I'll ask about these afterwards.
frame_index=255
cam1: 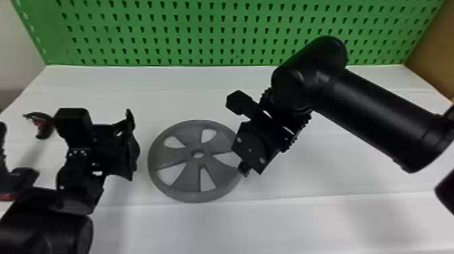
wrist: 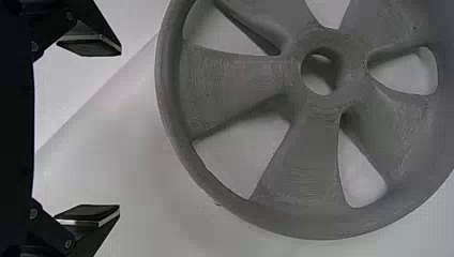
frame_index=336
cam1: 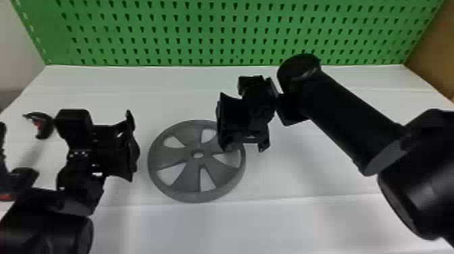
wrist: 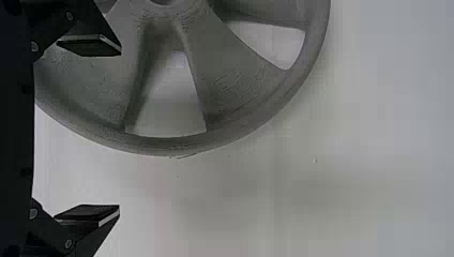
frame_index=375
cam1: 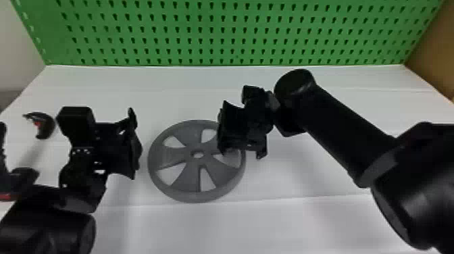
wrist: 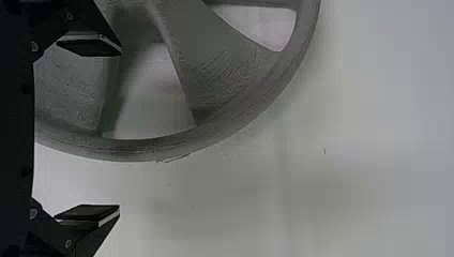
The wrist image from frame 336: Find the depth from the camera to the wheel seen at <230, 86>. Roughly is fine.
0.22 metres
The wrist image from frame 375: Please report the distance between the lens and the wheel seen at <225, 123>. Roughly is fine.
0.17 metres
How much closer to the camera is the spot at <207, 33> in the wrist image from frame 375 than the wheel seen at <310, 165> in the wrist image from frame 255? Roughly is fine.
0.03 metres
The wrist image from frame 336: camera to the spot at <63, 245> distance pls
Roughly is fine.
0.09 metres
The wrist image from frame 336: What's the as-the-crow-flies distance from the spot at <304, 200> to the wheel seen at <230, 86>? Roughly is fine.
0.14 metres
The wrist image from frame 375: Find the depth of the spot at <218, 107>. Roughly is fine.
0.19 metres
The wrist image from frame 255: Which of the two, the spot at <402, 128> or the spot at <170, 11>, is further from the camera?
the spot at <402, 128>
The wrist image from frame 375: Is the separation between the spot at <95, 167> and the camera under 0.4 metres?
yes
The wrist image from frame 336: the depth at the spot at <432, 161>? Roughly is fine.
0.25 metres
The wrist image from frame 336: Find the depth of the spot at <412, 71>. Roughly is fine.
0.25 metres
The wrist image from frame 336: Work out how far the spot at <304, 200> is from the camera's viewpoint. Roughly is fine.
0.24 metres
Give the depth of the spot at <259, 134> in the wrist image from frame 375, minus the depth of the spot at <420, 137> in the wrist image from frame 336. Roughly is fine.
-0.04 metres
